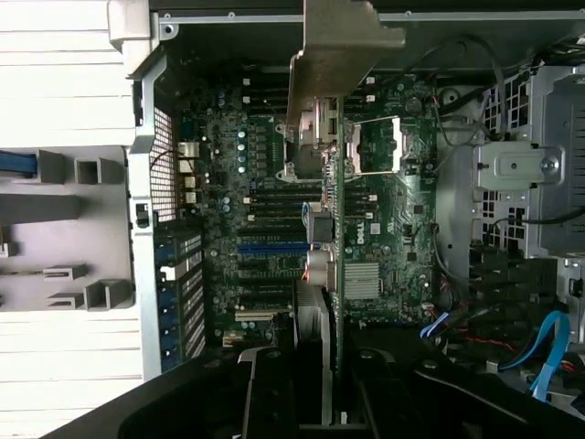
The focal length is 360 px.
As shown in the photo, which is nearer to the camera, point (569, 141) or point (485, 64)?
point (569, 141)

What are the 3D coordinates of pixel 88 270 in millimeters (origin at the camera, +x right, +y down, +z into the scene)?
(-261, 59, 458)

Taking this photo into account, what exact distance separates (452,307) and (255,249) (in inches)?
10.15

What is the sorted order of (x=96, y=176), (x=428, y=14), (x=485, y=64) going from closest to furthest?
(x=428, y=14)
(x=485, y=64)
(x=96, y=176)

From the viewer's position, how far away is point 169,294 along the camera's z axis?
32.8cm

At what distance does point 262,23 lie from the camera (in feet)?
0.934

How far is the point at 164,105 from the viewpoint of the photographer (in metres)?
0.359

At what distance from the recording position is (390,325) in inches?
17.78

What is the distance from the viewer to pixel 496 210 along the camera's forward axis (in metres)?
0.419

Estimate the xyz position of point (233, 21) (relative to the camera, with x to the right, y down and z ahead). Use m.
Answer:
(-0.045, -0.159, 0.280)

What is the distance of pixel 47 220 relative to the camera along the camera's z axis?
0.391m

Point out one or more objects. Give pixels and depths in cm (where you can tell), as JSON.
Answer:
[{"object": "green motherboard", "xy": [265, 183], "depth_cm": 43.7}, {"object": "gpu", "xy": [336, 229]}]

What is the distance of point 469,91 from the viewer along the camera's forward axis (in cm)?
44.9

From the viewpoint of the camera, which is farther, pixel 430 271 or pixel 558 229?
pixel 430 271

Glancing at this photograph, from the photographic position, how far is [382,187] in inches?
17.28

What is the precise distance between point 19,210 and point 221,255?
0.210m

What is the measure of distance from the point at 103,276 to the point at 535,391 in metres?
0.477

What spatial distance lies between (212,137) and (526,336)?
16.12 inches
